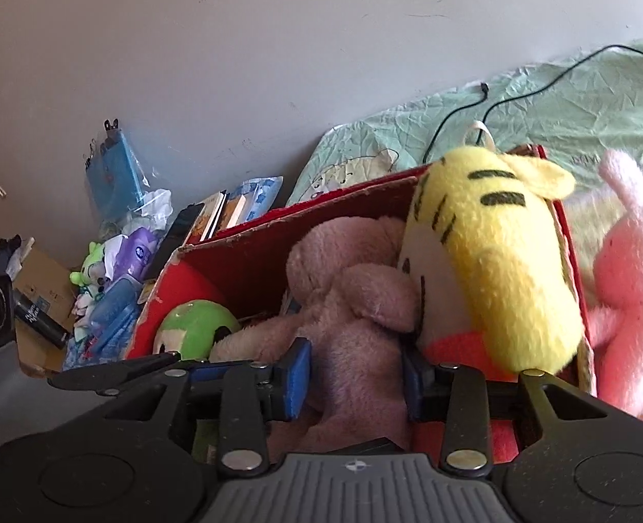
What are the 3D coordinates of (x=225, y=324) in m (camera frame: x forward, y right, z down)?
(0.262, -0.068, 0.044)

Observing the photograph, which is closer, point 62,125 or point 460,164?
point 460,164

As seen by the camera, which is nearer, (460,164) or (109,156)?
(460,164)

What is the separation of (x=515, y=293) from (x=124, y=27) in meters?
0.81

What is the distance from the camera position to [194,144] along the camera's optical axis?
775mm

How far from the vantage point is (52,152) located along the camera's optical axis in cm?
92.3

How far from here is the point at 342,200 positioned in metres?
0.23

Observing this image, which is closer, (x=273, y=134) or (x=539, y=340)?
(x=539, y=340)

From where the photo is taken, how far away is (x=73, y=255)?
1.37 meters

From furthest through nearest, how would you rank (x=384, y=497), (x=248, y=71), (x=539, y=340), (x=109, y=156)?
(x=109, y=156), (x=248, y=71), (x=539, y=340), (x=384, y=497)

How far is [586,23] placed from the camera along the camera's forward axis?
374 mm

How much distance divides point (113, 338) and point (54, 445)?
2.199 ft

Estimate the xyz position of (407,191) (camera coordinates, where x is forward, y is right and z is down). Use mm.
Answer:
(211, 48, -39)

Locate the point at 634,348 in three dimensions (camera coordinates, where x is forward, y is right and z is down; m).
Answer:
(0.149, 0.164, 0.047)

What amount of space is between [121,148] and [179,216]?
268 millimetres

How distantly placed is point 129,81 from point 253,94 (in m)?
0.30

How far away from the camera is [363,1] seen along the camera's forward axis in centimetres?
47.0

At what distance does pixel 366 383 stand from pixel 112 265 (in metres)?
0.76

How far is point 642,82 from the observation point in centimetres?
30.7

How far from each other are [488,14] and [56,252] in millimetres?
1767

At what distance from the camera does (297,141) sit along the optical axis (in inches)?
27.69

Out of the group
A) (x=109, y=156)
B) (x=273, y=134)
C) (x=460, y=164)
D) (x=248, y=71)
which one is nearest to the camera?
(x=460, y=164)

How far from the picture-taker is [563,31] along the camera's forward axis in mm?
398
